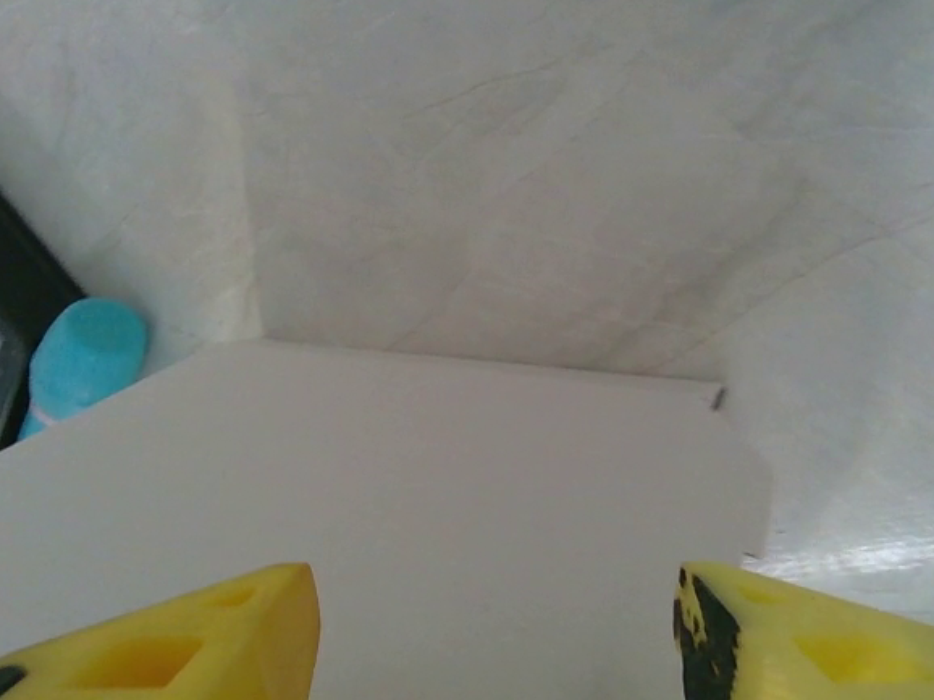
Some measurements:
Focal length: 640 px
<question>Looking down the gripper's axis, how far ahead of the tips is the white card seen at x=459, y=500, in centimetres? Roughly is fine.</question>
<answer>6 centimetres</answer>
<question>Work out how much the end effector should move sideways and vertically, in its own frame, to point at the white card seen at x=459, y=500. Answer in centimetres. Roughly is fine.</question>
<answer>left by 1 centimetre; down by 3 centimetres</answer>
